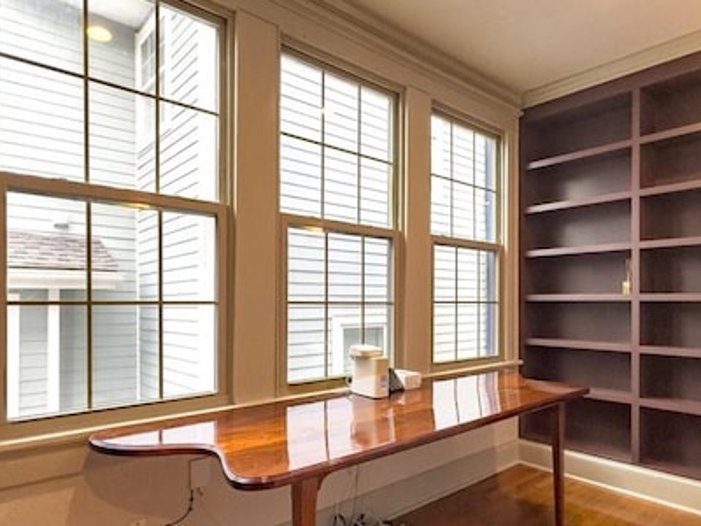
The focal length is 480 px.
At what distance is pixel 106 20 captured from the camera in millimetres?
1981

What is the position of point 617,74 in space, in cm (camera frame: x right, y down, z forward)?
(173, -120, 314)

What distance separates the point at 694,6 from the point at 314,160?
2111mm

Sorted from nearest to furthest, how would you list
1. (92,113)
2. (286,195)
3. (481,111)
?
(92,113) < (286,195) < (481,111)

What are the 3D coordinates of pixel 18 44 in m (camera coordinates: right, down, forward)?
(-1.12, -0.73, 1.77)

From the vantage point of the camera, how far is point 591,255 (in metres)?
3.46

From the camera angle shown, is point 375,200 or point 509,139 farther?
point 509,139

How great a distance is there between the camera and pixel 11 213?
169 cm

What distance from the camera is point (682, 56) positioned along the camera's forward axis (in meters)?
2.86

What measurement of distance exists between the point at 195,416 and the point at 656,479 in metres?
2.71

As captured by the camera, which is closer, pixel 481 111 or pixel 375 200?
pixel 375 200

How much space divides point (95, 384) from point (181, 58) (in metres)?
1.38

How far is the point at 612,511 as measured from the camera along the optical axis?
8.59ft

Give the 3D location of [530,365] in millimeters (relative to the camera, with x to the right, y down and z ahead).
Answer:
(1403, 808, 3630)

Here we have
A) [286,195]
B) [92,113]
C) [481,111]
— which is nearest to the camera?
[92,113]

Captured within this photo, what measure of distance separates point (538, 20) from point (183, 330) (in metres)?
2.44

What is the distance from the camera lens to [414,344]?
9.37 ft

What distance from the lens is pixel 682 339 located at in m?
2.96

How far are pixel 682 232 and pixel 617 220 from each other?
1.37 feet

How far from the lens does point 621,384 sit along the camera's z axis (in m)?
3.24

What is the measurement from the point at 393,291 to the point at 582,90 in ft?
6.52

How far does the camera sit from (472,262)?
3440 millimetres
